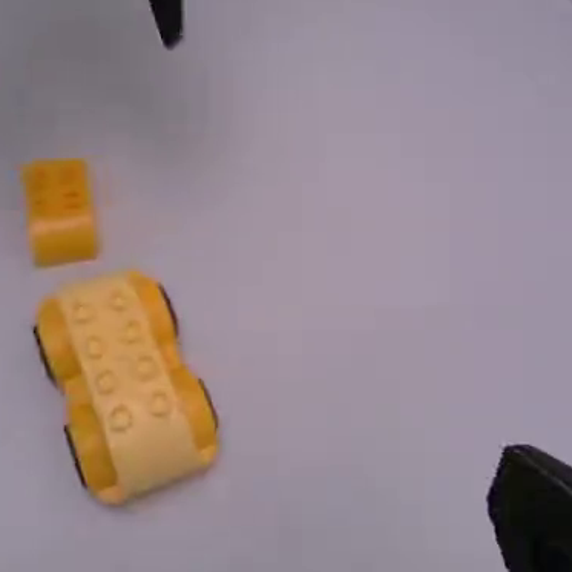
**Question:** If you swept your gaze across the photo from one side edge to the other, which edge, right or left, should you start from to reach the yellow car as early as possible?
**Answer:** left

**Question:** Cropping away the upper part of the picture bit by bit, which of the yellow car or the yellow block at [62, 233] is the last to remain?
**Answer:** the yellow car

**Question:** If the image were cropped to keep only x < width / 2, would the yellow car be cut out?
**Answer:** no

